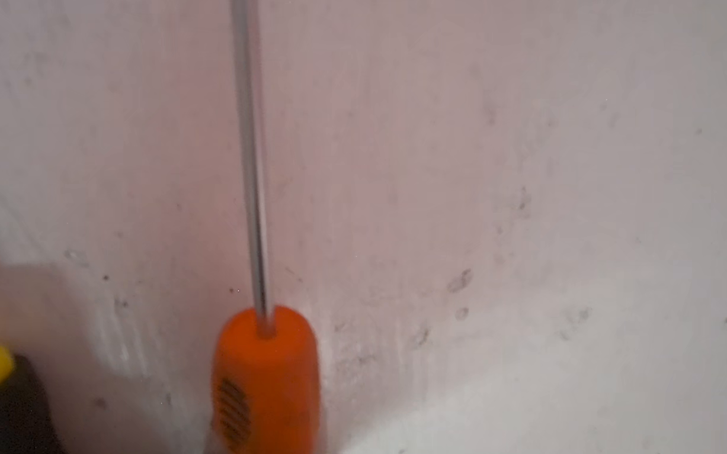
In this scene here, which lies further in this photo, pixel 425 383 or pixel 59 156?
pixel 425 383

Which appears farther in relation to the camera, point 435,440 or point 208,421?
point 435,440

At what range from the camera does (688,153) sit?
11.4cm

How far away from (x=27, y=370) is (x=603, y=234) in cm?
12.7

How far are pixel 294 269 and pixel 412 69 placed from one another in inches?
1.63

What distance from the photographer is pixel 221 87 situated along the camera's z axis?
65mm

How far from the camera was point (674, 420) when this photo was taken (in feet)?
0.49

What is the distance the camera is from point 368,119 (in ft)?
0.25

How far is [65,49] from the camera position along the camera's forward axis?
5.3 cm

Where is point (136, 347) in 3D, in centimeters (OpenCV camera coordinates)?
(-4.4, 2.2, 7.0)

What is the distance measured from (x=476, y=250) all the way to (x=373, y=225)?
2.6 centimetres

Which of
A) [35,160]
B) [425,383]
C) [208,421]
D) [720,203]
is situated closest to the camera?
[35,160]

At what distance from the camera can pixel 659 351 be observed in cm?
13.3

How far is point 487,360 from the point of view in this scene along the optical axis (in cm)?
10.8

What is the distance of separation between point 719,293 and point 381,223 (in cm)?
10.9

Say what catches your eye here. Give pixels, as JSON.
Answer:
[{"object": "orange screwdriver", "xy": [267, 391]}]

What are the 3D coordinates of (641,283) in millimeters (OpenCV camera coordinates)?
(70, 15, 121)

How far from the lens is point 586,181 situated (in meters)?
0.10
